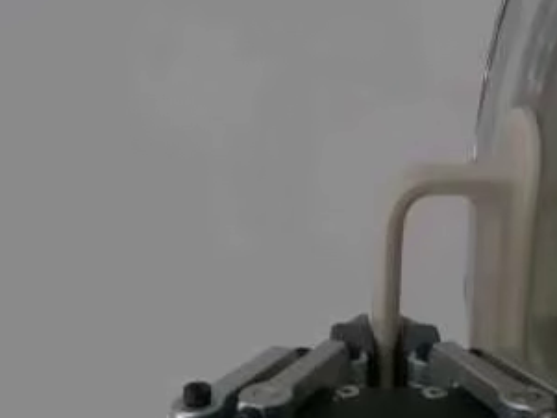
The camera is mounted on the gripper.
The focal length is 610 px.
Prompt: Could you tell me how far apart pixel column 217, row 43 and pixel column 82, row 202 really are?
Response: It's about 0.171 m.

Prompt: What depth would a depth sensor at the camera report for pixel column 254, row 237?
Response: Close to 0.500 m.

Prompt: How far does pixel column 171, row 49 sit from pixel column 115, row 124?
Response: Roughly 0.074 m in a straight line.

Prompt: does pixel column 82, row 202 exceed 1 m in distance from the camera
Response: No

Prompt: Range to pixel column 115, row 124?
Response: About 0.486 m.

